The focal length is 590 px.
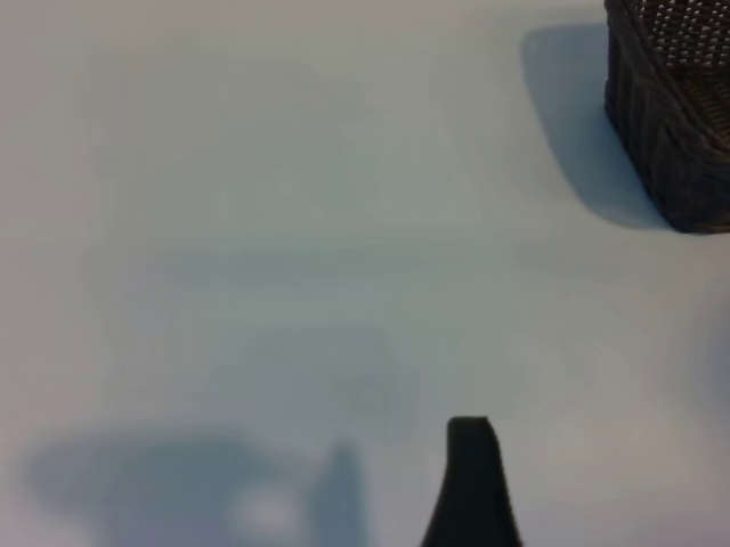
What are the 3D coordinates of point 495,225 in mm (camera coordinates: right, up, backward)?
(73, 20, -351)

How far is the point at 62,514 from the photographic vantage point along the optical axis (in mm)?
251

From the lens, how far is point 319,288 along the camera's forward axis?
320 millimetres

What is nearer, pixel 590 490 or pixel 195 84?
pixel 590 490

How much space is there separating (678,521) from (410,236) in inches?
7.47

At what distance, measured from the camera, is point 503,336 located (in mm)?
311

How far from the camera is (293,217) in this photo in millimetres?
345

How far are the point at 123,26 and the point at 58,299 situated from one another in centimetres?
22.2

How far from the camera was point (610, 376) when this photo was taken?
0.996ft

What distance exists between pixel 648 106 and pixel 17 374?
35.0 cm

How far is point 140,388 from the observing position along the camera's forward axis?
28.4cm

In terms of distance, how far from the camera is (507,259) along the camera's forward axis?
33.8 cm

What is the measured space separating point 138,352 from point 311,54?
244mm

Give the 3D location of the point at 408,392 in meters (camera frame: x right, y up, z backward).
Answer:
(0.018, -0.066, -0.291)

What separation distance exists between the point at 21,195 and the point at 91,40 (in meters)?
0.14

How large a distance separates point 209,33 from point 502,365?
31.1cm

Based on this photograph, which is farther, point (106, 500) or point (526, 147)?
point (526, 147)

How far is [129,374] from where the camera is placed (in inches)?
11.32

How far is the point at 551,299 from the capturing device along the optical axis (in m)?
0.33

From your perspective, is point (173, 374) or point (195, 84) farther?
point (195, 84)

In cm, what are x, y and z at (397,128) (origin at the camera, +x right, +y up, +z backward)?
(1.7, 8.6, -38.9)
